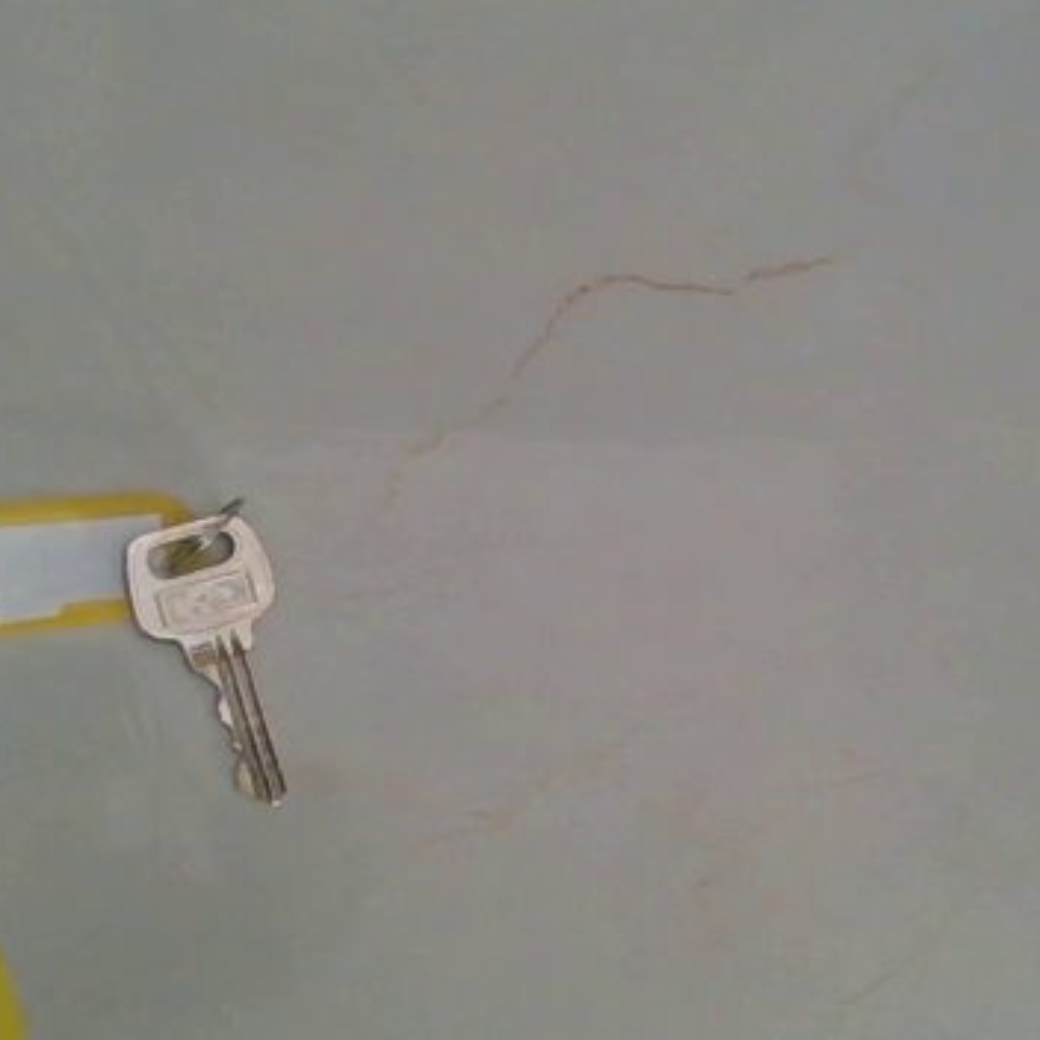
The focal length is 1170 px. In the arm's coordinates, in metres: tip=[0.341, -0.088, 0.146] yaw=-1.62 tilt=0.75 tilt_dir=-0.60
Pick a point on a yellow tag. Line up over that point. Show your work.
Yellow tag: at (19, 568)
Spot straight below the gripper: (282, 861)
Gap right in the picture ≈ -0.047 m
Gap up in the picture ≈ 0.051 m
Picture right, in the arm's axes = (cos(yaw), sin(yaw)) = (cos(-1.62), sin(-1.62)) = (-0.049, -0.999)
Picture up, in the arm's axes = (-sin(yaw), cos(yaw)) = (0.999, -0.049)
Move = gap right · picture right + gap up · picture up = -0.047 · (-0.049, -0.999) + 0.051 · (0.999, -0.049) = (0.053, 0.044) m
Target = tip + move = (0.341, -0.088) + (0.053, 0.044) = (0.394, -0.044) m
Distance to move = √(0.053² + 0.044²) = 0.069 m
Lined up before the move (within 0.02 m)? 0.069 ≥ 0.02, so no
